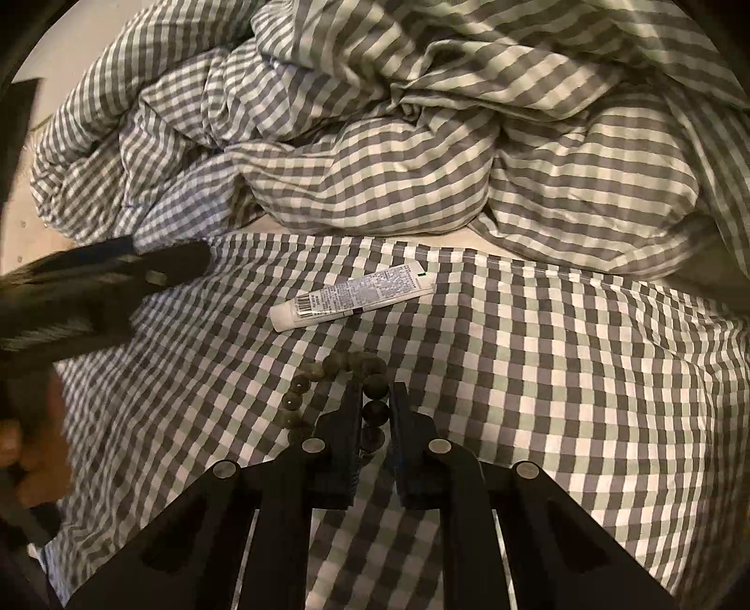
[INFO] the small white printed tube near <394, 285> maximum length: 122mm
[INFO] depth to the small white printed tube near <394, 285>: 206mm
